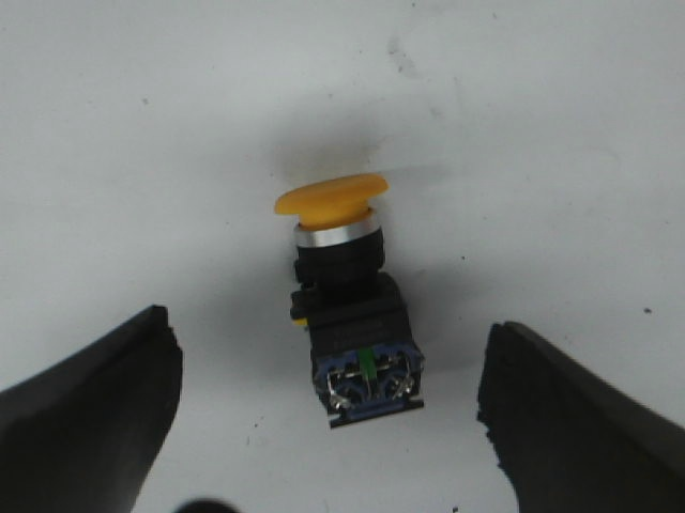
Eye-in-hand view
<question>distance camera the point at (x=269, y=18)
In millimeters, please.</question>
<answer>about 186 millimeters</answer>
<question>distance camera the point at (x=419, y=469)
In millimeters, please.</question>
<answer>about 203 millimeters</answer>
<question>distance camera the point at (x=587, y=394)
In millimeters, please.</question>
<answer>about 81 millimeters</answer>
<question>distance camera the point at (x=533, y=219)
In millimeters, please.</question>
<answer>about 199 millimeters</answer>
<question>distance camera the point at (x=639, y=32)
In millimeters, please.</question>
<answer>about 197 millimeters</answer>
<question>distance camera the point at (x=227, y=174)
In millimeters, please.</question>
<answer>about 188 millimeters</answer>
